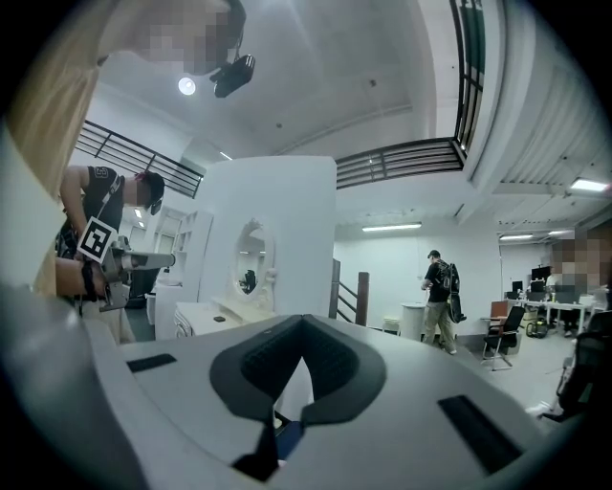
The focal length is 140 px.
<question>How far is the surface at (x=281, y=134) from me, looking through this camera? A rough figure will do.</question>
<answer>Around 482 centimeters.</answer>
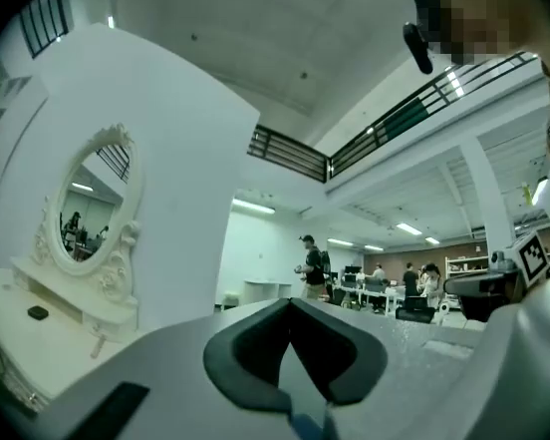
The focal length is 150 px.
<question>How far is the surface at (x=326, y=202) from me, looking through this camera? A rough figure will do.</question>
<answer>Around 294 centimeters.</answer>
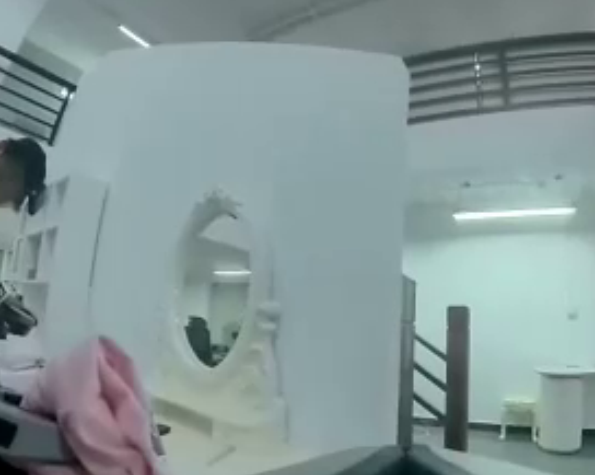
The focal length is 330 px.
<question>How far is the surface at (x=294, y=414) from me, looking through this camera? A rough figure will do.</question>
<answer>Around 96 centimeters.</answer>
